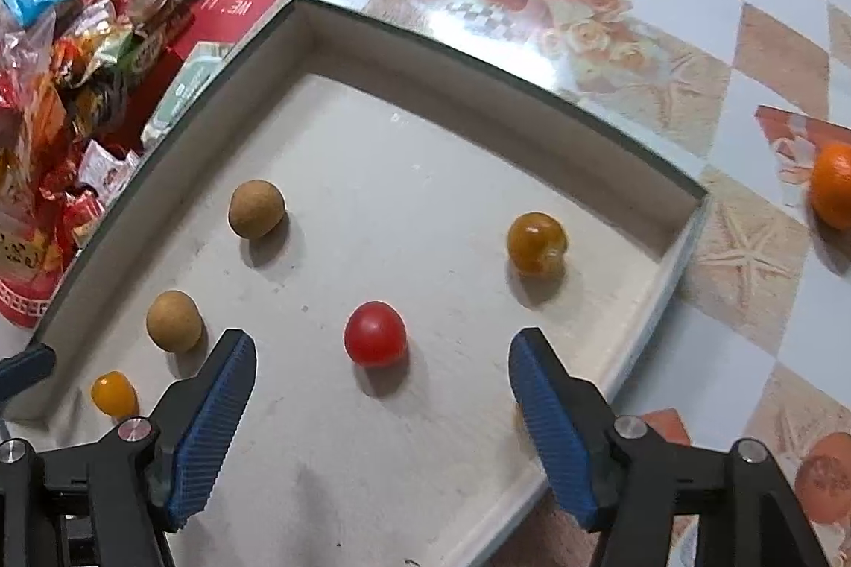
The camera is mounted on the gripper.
**Question:** Which is closer: the tan round fruit located at [257, 204], the shallow white tray?
**Answer:** the shallow white tray

**Question:** I'd like to know the width of the red tomato located at [373, 338].
**Answer:** 0.022 m

**Question:** Let's figure out how wide the tan round fruit located at [257, 204] is.
**Answer:** 0.026 m

